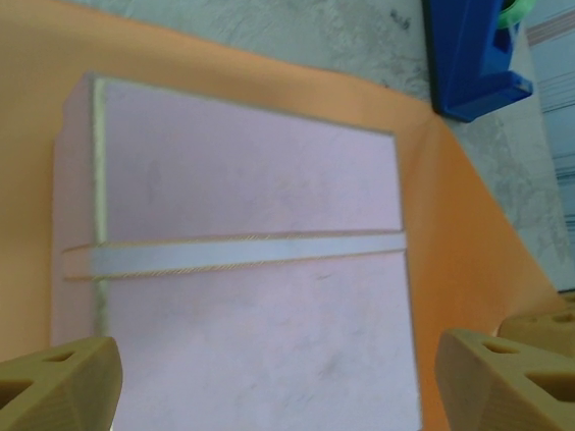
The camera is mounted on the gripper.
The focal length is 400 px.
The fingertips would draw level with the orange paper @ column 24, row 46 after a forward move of 0.110 meters.
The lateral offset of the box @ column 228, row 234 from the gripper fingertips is 0.016 meters to the left.
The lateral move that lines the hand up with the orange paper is 0.107 meters to the left.
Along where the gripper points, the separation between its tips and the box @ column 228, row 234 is 0.048 meters.
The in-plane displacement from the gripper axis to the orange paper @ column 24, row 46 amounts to 0.107 meters to the left and 0.059 meters up.
